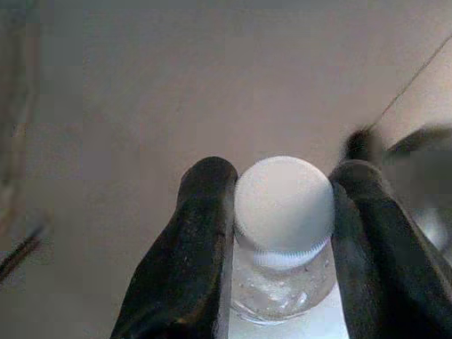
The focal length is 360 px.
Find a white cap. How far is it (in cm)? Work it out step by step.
Pixel: (284, 205)
Edges: (284, 157), (284, 269)
Span in pixels = 269 − 157 = 112 px
Physical span ≈ 3.0 cm
Distance = focal length × physical span / span in pixels = 360 × 3.0 / 112 = 9.6 cm
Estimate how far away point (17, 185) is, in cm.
72.5
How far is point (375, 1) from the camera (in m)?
0.582
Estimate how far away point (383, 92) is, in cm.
60.1
